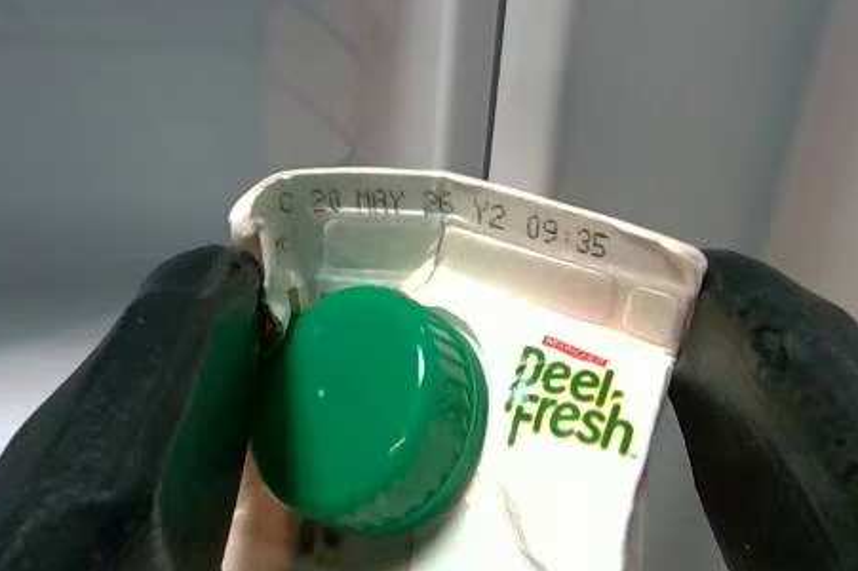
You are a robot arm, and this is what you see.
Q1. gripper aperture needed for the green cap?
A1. about 2.7 centimetres

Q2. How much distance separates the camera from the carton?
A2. about 9.0 centimetres

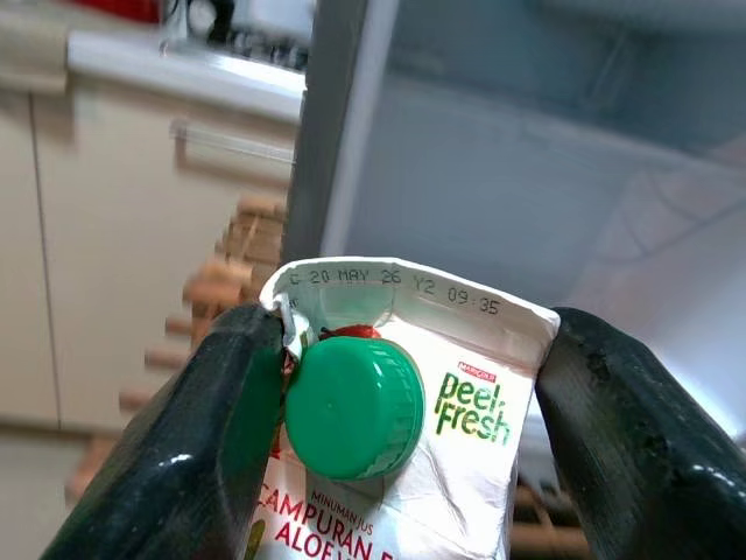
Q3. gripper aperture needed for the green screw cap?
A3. about 2.6 centimetres

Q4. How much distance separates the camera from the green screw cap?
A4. about 8.3 centimetres

